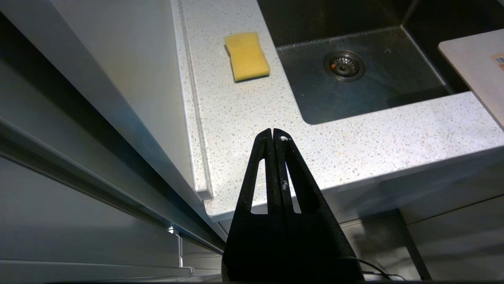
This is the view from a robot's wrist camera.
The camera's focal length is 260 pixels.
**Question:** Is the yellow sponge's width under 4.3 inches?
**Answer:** Yes

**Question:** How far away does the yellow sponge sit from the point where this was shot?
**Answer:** 16.6 inches

